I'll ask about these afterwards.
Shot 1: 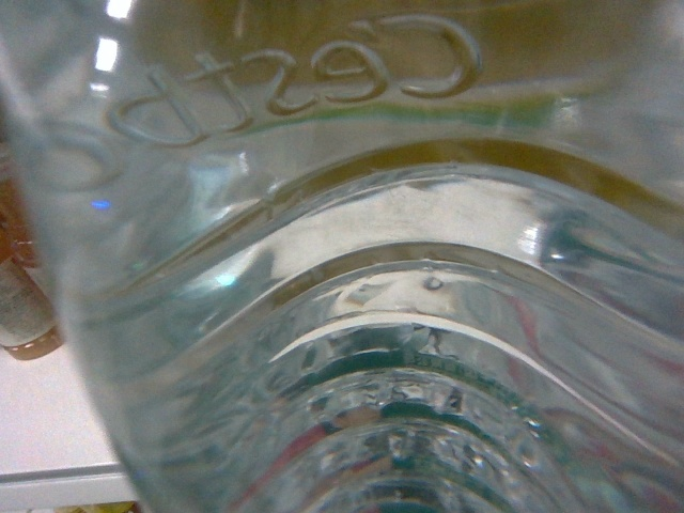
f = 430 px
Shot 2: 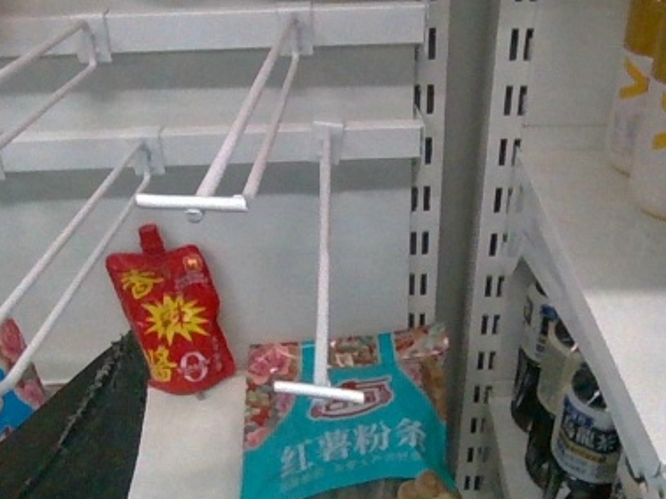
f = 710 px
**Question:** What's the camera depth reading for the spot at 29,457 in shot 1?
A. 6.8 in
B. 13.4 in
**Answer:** B.

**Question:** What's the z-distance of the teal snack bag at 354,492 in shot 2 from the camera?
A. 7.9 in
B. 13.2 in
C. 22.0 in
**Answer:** C.

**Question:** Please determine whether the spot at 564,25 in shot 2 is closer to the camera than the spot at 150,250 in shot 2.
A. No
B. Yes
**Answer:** B.

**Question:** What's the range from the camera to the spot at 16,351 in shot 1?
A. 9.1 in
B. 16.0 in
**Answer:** B.

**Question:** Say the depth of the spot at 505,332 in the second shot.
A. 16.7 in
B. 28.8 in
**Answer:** B.

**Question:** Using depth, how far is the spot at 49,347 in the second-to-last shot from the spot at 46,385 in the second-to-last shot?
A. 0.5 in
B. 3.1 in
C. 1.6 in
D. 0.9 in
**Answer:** C.

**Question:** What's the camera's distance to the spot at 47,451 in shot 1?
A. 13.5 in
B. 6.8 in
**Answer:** A.

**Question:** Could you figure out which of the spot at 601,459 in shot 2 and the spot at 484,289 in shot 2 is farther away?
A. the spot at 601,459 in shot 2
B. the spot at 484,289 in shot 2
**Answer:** B.

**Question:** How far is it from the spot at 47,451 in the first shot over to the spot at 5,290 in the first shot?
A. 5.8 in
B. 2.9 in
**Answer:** A.

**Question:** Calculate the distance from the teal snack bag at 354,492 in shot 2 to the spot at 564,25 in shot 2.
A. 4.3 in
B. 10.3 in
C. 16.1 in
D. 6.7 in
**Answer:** C.

